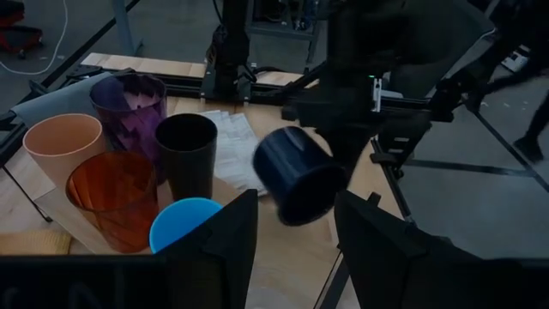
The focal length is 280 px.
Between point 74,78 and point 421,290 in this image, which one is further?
point 74,78

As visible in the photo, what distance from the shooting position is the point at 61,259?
0.115 feet

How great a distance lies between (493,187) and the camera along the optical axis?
1.990 metres

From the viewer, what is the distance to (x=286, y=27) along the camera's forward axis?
8.627ft

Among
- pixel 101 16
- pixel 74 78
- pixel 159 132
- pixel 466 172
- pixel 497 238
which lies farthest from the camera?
pixel 101 16

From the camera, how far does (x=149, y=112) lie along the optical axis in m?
0.331

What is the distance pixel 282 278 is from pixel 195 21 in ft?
12.113

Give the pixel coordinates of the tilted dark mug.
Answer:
[298,174]

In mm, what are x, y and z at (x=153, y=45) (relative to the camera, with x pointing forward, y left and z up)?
(2803, 1252, 1130)

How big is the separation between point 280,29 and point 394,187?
7.699ft

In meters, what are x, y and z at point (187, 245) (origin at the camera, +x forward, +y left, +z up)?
(0.063, 0.020, -0.020)

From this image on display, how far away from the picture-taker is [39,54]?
7.921ft

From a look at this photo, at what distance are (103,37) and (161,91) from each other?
312.4 centimetres

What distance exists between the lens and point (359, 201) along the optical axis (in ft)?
0.306

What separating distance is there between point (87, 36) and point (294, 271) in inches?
132.34

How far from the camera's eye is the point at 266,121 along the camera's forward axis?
679mm

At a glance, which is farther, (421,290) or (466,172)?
(466,172)

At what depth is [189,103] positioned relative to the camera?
0.688 metres
